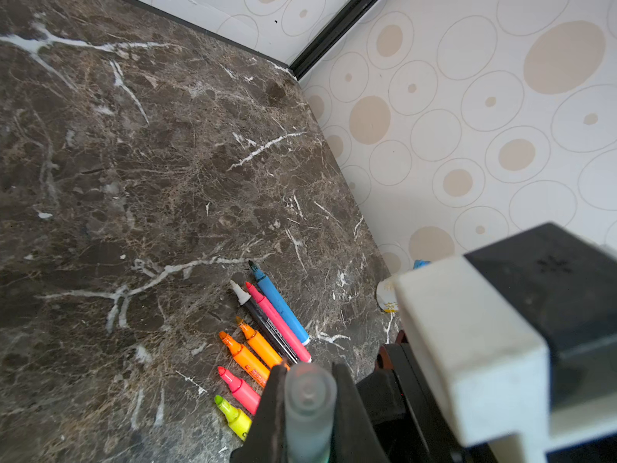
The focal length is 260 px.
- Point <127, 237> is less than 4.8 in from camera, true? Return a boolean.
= false
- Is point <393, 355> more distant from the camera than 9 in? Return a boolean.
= false
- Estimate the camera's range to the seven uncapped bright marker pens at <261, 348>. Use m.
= 0.275
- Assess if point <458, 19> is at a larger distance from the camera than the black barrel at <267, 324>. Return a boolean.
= true
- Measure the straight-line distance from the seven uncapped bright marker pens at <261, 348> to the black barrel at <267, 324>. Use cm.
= 2.4
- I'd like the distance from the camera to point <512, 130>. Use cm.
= 51.7
